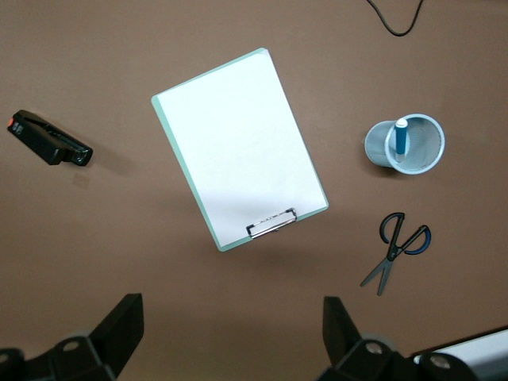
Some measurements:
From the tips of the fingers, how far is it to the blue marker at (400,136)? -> 15.9 inches
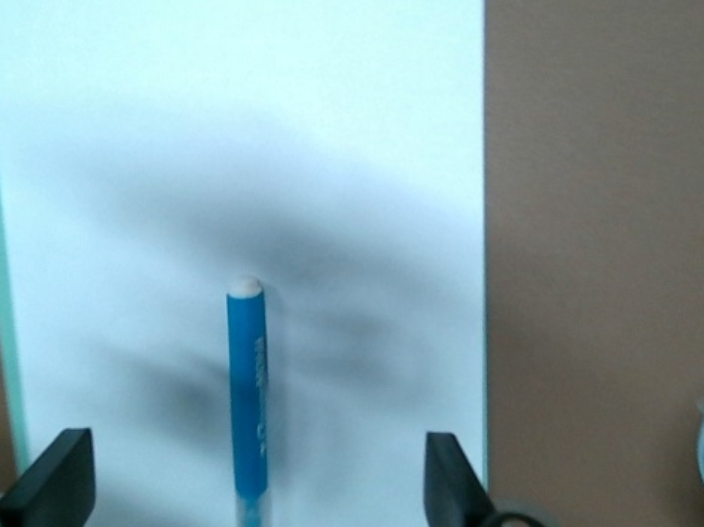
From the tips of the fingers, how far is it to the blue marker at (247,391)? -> 3.5 inches
